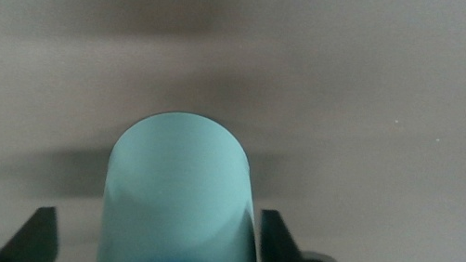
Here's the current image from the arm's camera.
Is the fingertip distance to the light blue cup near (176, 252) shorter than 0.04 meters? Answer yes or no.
no
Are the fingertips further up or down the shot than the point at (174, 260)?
up
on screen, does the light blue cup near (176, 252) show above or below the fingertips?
below
